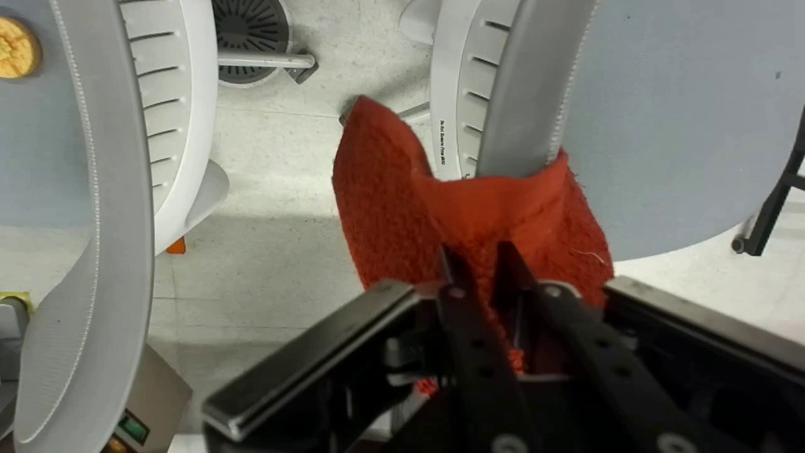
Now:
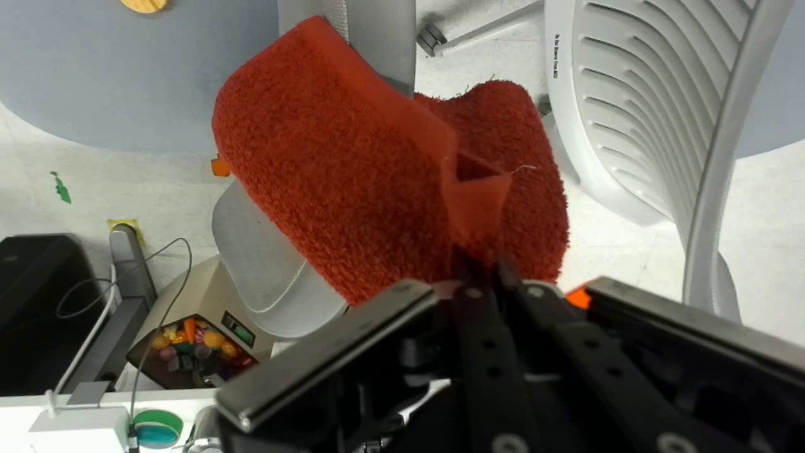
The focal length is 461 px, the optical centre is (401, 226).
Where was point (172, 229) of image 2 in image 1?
hidden
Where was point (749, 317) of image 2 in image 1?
hidden
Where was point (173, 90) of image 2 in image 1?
[38, 158]
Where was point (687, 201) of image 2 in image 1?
hidden
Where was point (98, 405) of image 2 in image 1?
out of view
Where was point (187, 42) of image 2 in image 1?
[56, 108]
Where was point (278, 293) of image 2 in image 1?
[37, 419]
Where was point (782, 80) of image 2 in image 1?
[675, 178]
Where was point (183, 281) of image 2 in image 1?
hidden
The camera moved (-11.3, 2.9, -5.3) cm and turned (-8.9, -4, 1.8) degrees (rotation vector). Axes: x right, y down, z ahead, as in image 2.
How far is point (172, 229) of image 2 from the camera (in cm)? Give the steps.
In image 1: hidden, so can't triangulate
Estimated depth ≈ 135.4 cm
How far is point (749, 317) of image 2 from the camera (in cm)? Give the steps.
In image 1: hidden, so can't triangulate
Estimated depth ≈ 154.8 cm
